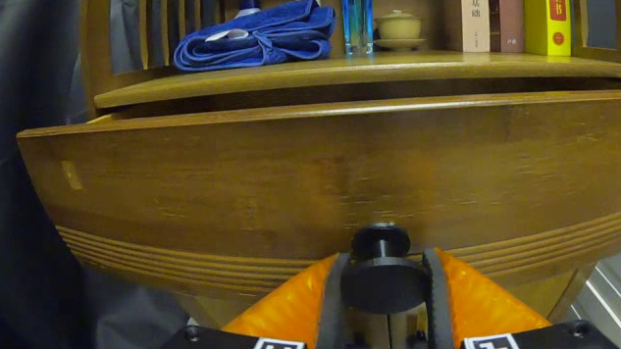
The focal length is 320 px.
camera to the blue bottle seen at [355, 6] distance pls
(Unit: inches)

It's roughly 17.7 in from the lens.

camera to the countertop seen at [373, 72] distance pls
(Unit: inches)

It's roughly 8.4 in from the lens.

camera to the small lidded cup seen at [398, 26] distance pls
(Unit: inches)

It's roughly 16.8 in from the lens.

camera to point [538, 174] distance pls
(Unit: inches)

It's roughly 5.1 in from the lens.

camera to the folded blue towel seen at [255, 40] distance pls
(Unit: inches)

It's roughly 12.3 in from the lens.

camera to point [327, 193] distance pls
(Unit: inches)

It's roughly 5.7 in from the lens.

